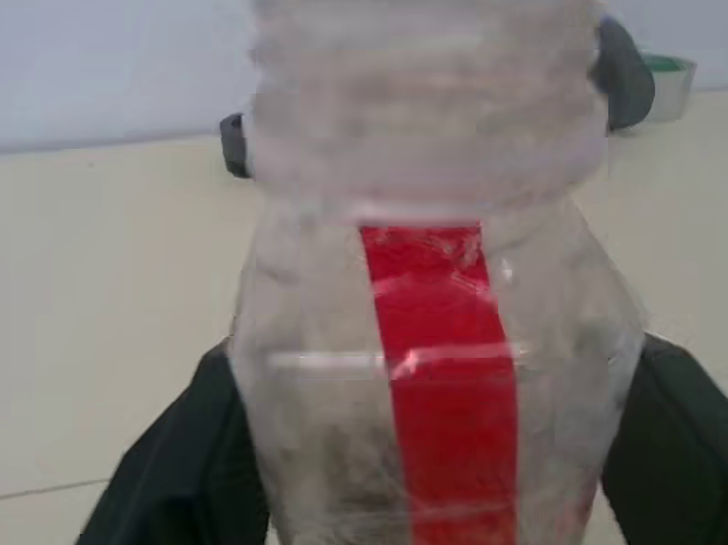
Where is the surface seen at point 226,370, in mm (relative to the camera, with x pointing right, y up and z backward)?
(-19, -14, -75)

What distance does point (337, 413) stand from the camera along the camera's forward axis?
0.064m

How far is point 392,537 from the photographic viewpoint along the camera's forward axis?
0.228 feet

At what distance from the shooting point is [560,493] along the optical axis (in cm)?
7.1

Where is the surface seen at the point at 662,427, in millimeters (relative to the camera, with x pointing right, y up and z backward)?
(37, -19, -66)

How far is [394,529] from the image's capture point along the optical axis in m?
0.069

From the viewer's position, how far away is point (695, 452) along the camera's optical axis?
0.199 feet

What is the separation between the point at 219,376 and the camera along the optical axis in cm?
7.5

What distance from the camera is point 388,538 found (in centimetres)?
7.0

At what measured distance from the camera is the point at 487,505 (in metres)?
0.066

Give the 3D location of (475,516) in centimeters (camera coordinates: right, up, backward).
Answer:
(1.4, -3.1, -6.7)

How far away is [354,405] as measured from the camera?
64mm
